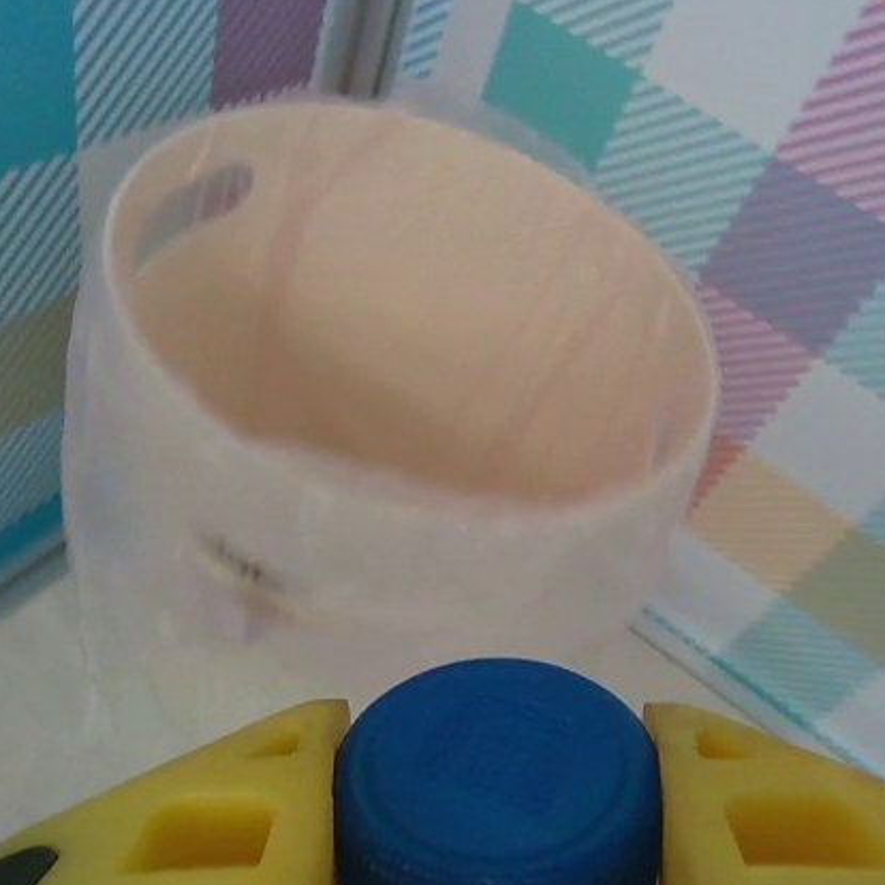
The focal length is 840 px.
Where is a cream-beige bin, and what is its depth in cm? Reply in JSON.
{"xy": [392, 392], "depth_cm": 55.4}
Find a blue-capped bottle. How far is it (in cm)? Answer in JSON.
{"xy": [497, 783], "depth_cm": 7.7}
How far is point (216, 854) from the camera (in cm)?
6.2
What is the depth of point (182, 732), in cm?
48.5
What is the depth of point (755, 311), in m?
0.51
